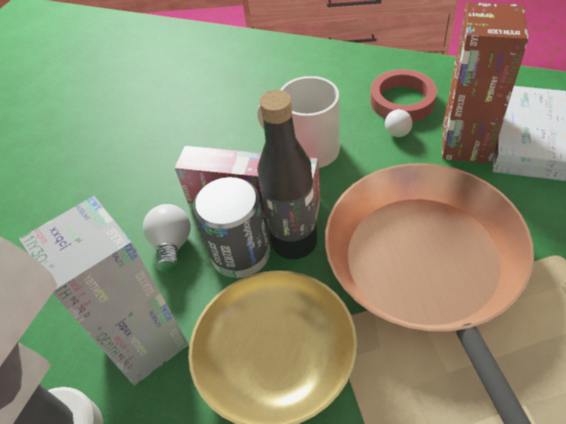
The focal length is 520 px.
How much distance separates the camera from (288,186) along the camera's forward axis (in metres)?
0.553

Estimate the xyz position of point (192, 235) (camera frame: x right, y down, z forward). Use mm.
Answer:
(-119, 31, 701)

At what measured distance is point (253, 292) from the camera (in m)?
0.602

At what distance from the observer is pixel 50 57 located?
3.255 feet

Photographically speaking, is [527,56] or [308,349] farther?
[527,56]

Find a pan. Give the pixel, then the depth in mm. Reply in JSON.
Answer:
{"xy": [435, 257], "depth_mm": 633}

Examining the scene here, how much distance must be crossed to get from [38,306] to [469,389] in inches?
16.99

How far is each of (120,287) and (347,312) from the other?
23.0 cm

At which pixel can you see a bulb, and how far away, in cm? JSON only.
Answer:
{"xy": [167, 234], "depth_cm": 64.7}

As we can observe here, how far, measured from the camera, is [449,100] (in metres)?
0.725

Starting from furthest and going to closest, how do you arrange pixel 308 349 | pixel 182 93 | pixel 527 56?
1. pixel 527 56
2. pixel 182 93
3. pixel 308 349

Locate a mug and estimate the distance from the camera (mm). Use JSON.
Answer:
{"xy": [315, 125], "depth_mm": 693}

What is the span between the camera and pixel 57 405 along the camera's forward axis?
0.501m

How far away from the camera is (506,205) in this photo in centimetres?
62.7

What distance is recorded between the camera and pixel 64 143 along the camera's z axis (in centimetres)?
83.9

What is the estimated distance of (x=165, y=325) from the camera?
55.0 cm

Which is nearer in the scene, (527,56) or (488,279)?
(488,279)

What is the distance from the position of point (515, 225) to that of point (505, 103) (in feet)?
0.516

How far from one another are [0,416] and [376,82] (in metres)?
0.661

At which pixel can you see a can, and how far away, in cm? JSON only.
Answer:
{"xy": [232, 226], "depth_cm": 56.8}

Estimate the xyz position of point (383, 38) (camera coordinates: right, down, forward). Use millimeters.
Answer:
(340, -586, 1745)
